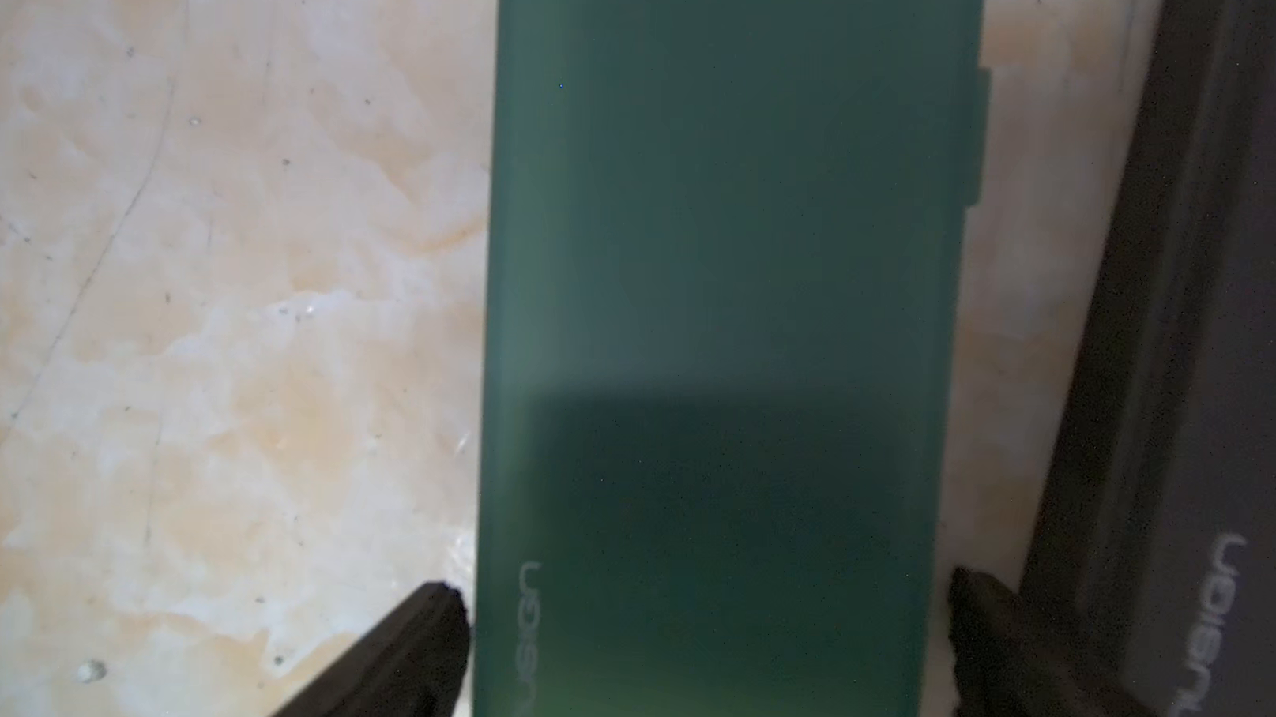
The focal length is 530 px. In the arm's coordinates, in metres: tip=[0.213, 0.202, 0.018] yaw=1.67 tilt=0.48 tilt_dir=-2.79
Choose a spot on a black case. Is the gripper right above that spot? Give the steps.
Black case: pixel (1240, 557)
Spot straight below the gripper: (709, 591)
Gap right in the picture ≈ 0.074 m
Gap up in the picture ≈ 0.022 m
Picture right, in the arm's axes = (cos(yaw), sin(yaw)) = (cos(1.67), sin(1.67)) = (-0.099, 0.995)
Picture up, in the arm's axes = (-sin(yaw), cos(yaw)) = (-0.995, -0.099)
Move = gap right * picture right + gap up * picture up = 0.074 * (-0.099, 0.995) + 0.022 * (-0.995, -0.099) = (-0.029, 0.071) m
Goal = tip + move = (0.213, 0.202) + (-0.029, 0.071) = (0.184, 0.273) m
Length of the move = sqrt((-0.029)^2 + 0.071^2) = 0.077 m
Lined up (within 0.02 m)? 0.077 >= 0.02, so no
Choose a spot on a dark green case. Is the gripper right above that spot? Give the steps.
Dark green case: pixel (739, 87)
Spot straight below the gripper: (709, 591)
Gap right in the picture ≈ 0.006 m
Gap up in the picture ≈ 0.084 m
Picture right, in the arm's axes = (cos(yaw), sin(yaw)) = (cos(1.67), sin(1.67)) = (-0.099, 0.995)
Picture up, in the arm's axes = (-sin(yaw), cos(yaw)) = (-0.995, -0.099)
Move = gap right * picture right + gap up * picture up = 0.006 * (-0.099, 0.995) + 0.084 * (-0.995, -0.099) = (-0.084, -0.002) m
Goal = tip + move = (0.213, 0.202) + (-0.084, -0.002) = (0.129, 0.200) m
Length of the move = sqrt((-0.084)^2 + (-0.002)^2) = 0.084 m
Lined up (within 0.02 m)? 0.084 >= 0.02, so no
